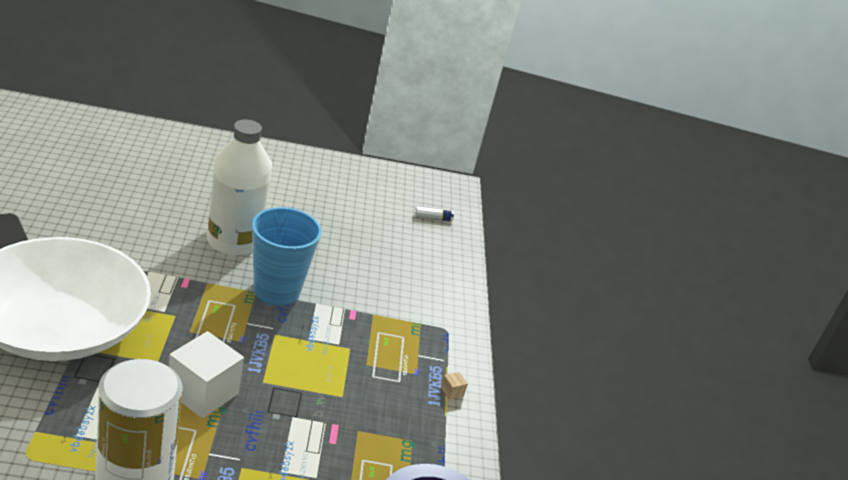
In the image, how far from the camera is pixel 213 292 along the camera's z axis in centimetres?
112.3

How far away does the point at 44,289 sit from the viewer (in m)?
1.062

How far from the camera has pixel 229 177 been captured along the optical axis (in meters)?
1.125

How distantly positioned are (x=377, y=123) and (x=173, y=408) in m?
2.200

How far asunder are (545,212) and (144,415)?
2.266m

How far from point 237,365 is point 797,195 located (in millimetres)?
2831

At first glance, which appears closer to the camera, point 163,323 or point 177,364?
point 177,364

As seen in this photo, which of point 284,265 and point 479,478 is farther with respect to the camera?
point 284,265

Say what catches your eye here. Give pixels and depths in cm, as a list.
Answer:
- battery (434, 214): 132.2 cm
- cube (454, 385): 105.6 cm

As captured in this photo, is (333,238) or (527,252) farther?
(527,252)

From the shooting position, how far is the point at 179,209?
123.4 centimetres

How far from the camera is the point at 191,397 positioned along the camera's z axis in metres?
0.970

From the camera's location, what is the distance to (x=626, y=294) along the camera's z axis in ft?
8.968

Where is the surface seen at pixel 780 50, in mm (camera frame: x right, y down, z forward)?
(1247, -663, 3553)

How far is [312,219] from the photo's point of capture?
112.0cm

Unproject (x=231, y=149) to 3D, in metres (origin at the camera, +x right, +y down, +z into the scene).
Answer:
(-0.213, -0.100, 1.125)

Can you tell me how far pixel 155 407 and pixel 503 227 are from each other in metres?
2.116

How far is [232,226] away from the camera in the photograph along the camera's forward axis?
116.1 cm
